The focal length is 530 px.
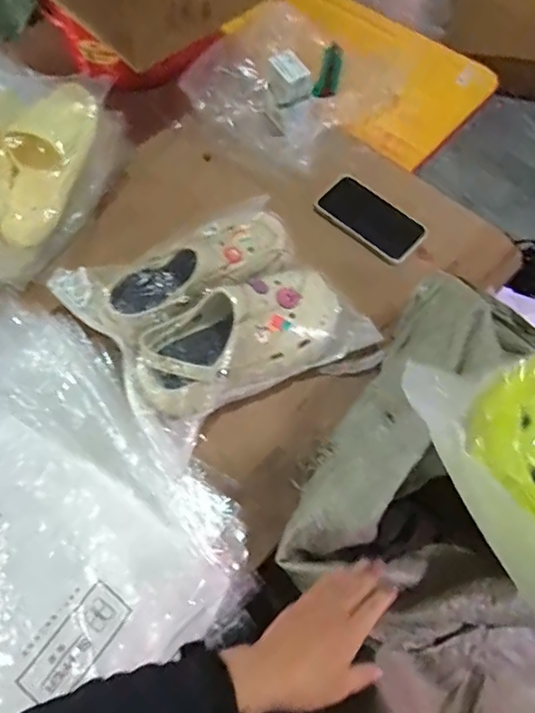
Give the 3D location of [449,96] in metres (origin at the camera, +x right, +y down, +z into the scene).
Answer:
(0.298, -0.426, 0.865)

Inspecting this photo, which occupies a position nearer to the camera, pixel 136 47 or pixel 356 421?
pixel 356 421

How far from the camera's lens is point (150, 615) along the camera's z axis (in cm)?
54.0

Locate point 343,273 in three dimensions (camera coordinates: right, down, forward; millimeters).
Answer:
(113, -122, 783)

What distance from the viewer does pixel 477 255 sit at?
2.468 ft

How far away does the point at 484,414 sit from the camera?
1.155ft

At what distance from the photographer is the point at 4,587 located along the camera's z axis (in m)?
0.56

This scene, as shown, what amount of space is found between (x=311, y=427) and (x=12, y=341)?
1.283ft

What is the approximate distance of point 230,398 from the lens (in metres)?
0.66

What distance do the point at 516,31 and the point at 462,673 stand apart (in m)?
1.88

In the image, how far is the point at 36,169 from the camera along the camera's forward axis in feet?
2.33

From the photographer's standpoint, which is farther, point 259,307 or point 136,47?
point 136,47

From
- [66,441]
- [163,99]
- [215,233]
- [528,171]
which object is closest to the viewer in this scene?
[66,441]

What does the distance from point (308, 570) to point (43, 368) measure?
0.39 meters

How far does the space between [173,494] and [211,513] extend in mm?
48

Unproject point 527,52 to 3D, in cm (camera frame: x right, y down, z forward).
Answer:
(86.9, -101.7, 176.8)

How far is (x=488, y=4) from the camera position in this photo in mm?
1716

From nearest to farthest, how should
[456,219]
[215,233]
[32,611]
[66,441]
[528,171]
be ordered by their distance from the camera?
[32,611]
[66,441]
[215,233]
[456,219]
[528,171]

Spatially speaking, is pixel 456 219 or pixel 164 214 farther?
pixel 164 214

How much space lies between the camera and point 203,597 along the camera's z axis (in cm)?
52.5

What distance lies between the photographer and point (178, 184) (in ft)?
2.83

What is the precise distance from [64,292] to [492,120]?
58.02 inches

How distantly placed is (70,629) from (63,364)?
29.2 cm
